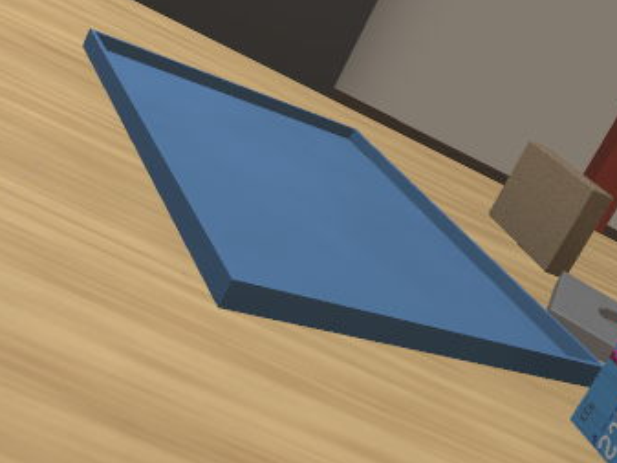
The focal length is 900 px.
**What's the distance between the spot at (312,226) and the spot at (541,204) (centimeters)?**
Roughly 21.0 cm.

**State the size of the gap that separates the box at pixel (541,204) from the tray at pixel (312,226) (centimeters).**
Roughly 7.7 cm.

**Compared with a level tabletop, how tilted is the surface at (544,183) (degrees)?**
Roughly 90°.

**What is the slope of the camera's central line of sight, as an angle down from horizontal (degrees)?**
Roughly 18°.

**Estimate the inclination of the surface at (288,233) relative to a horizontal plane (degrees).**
Roughly 0°.

